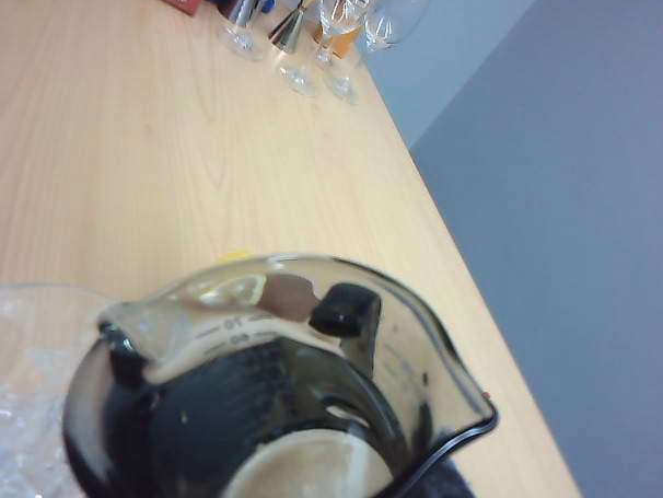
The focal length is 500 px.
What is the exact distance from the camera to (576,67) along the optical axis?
73.07 inches

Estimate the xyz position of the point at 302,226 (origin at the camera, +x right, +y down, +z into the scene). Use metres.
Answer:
(-0.033, -0.026, 0.560)

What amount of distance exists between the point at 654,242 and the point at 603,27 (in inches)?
33.43

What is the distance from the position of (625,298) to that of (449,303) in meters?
1.156

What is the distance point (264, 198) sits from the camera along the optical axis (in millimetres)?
554

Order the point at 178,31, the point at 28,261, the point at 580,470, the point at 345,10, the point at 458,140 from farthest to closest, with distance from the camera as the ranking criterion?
the point at 458,140 > the point at 580,470 > the point at 345,10 > the point at 178,31 > the point at 28,261

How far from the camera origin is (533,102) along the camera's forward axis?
1.986 meters

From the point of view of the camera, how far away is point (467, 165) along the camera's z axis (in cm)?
221.1

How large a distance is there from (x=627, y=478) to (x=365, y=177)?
1.282 metres

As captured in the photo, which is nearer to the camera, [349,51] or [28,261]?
[28,261]

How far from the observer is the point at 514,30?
7.090ft

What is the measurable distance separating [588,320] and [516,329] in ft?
0.867

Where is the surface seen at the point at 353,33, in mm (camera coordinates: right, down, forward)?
(42, -401, 930)

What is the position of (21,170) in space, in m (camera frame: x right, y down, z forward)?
(-0.247, -0.063, 0.401)

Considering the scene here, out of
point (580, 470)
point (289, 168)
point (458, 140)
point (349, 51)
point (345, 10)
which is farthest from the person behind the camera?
point (458, 140)

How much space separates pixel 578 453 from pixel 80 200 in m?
1.618

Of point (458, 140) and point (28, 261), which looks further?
point (458, 140)

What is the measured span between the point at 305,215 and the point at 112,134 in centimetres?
21.5

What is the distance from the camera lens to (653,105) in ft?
5.173

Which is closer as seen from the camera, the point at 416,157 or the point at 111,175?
the point at 111,175

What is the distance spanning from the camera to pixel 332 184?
65.5 cm

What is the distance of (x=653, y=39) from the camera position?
162.6 centimetres

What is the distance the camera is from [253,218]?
0.522 m
